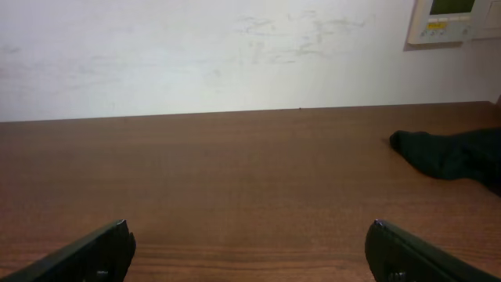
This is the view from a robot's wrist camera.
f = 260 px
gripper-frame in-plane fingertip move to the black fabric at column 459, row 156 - Right: 31.8 cm and down: 10.9 cm.
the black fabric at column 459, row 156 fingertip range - 42.9 cm.
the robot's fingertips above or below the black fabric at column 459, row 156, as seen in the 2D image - Below.
